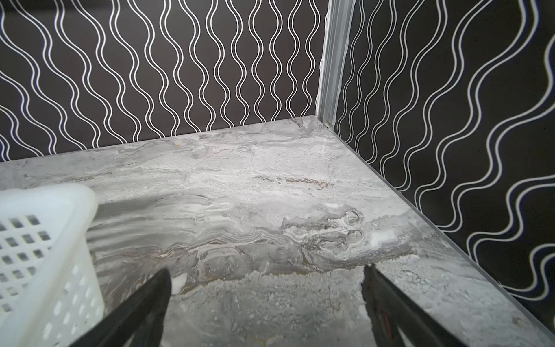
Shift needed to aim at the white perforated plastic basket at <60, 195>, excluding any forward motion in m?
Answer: Left by 0.147 meters, up by 0.008 meters.
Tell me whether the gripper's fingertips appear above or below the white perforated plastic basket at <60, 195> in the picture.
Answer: Below.
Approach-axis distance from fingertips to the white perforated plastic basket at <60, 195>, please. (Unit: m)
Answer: 0.056 meters.
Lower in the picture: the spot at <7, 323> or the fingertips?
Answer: The spot at <7, 323>.
